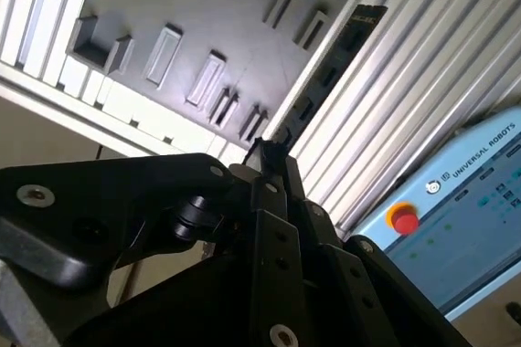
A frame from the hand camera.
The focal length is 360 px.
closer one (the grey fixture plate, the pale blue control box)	grey fixture plate
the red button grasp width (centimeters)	3
